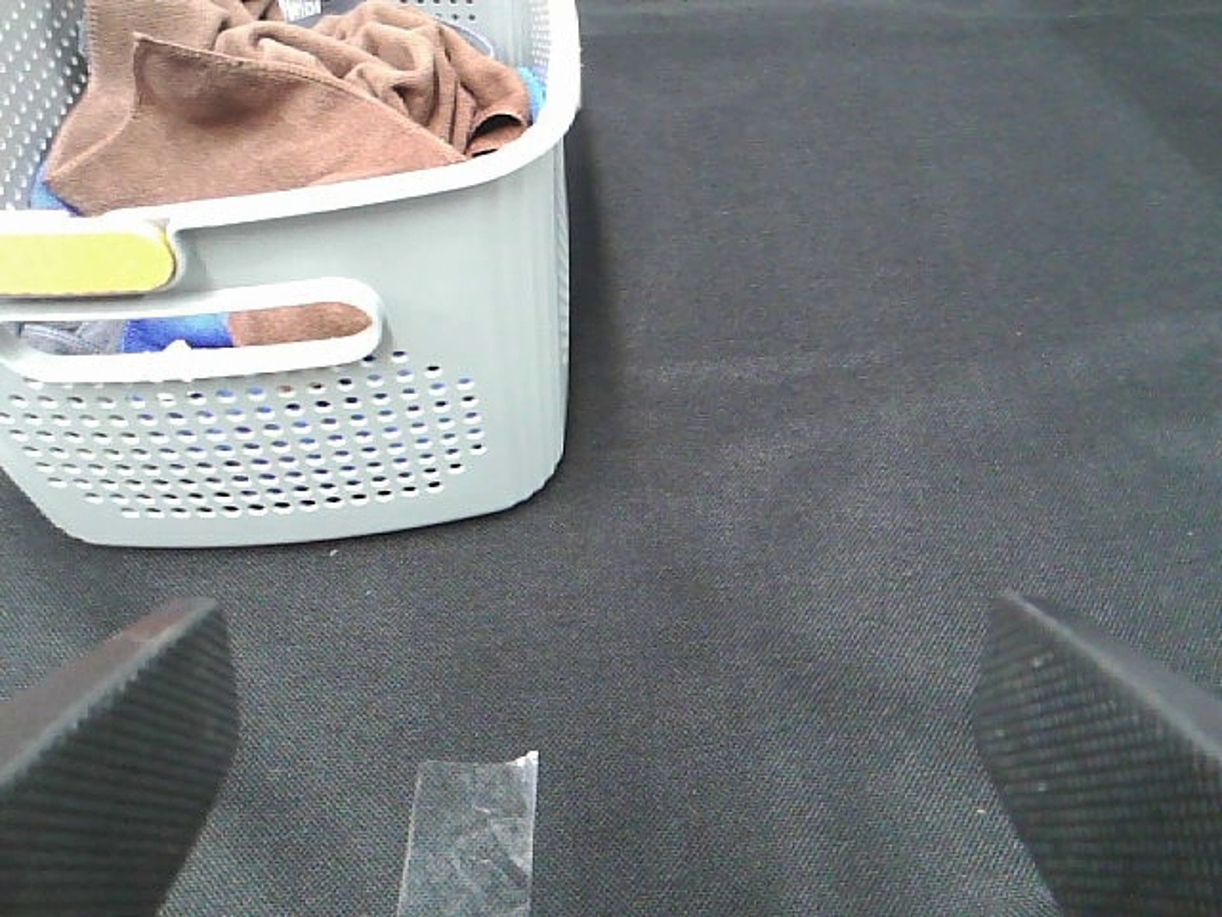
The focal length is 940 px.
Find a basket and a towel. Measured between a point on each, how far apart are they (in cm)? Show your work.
Basket: pixel (384, 409), depth ≈ 34.4 cm
Towel: pixel (289, 98), depth ≈ 45.8 cm
Offset in the image plane ≈ 16.7 cm
Depth offset = 45.8 − 34.4 = 11.4 cm
Total distance = √(offset in the image plane² + depth offset²) = √(16.7² + 11.4²) = 20.2 cm
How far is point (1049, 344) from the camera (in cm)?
49.2
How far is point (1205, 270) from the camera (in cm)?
52.6
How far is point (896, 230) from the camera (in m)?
0.55
